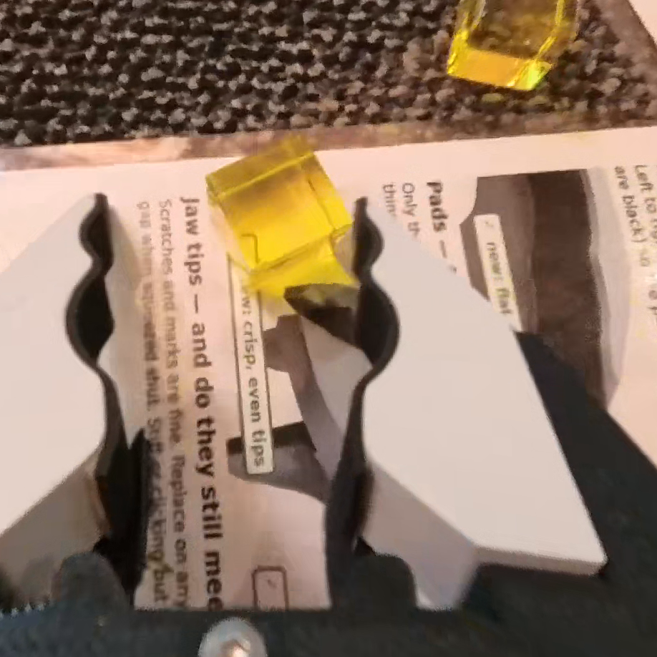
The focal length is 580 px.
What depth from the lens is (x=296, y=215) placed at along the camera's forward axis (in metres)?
0.128

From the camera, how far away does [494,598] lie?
2.66 inches

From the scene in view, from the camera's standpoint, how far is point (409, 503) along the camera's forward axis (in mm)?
73

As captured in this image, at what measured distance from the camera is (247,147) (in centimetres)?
15.3

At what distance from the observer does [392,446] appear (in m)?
0.078

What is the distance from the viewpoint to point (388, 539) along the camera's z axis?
3.05 inches

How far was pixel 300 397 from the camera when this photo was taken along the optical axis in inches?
5.71
